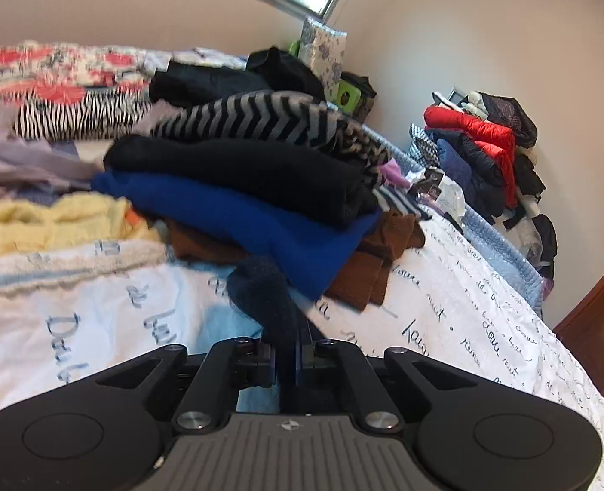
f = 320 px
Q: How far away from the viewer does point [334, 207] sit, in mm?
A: 260 millimetres
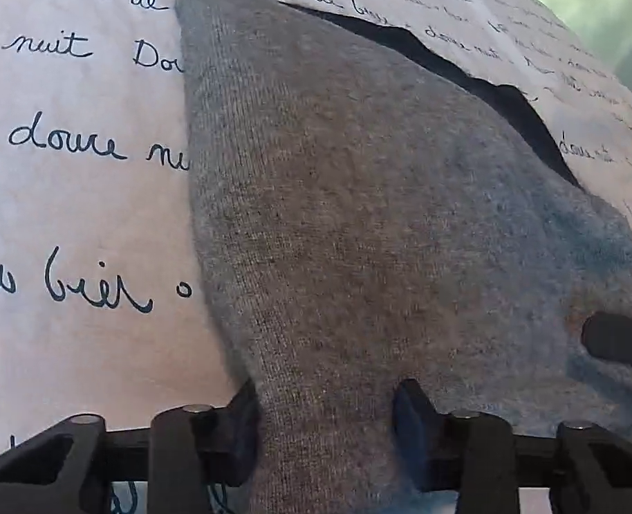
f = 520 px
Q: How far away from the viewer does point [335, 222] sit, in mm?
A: 162 millimetres
